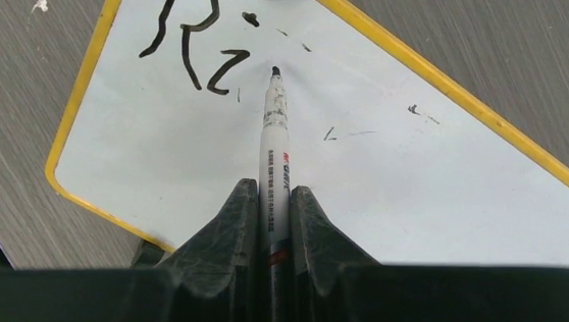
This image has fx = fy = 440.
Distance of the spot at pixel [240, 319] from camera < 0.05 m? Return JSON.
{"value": false}
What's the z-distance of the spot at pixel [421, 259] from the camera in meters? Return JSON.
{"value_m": 0.259}
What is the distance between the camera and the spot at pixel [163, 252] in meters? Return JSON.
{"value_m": 0.307}
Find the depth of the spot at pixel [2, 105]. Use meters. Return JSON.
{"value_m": 0.289}
